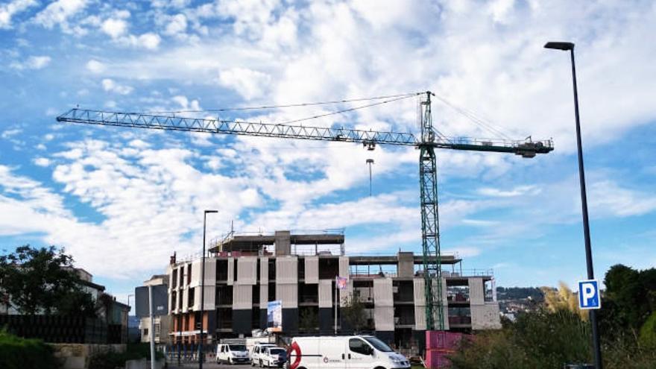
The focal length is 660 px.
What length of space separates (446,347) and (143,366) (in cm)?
1475

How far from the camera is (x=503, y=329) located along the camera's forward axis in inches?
888

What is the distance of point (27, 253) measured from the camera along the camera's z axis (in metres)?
33.0

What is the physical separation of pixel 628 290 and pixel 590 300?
121 feet

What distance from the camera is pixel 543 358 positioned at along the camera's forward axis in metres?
19.3

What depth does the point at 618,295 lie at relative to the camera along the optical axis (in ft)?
164

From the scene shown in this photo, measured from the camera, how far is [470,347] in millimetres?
24172

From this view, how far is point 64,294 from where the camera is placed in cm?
3303

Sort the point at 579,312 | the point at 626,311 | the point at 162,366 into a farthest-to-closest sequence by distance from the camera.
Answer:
the point at 626,311 → the point at 162,366 → the point at 579,312

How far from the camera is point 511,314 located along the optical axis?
23.5 meters

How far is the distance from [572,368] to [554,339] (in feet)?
12.3

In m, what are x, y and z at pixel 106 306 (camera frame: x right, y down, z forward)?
(-15.43, 8.48, 46.00)

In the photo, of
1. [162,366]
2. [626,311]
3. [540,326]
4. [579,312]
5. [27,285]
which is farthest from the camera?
[626,311]

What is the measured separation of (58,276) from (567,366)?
25791 mm

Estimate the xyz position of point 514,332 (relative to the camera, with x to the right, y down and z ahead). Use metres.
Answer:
(6.03, 4.77, 21.28)

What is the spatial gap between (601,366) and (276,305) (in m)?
56.0

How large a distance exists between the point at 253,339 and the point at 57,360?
48194 millimetres

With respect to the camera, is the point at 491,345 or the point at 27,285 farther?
the point at 27,285

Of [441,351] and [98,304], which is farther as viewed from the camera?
[98,304]

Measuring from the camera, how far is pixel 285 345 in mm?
55188

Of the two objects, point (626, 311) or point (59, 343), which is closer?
point (59, 343)

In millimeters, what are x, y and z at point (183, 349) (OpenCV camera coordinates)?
(-15779, 18022, 72062)

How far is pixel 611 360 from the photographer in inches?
699
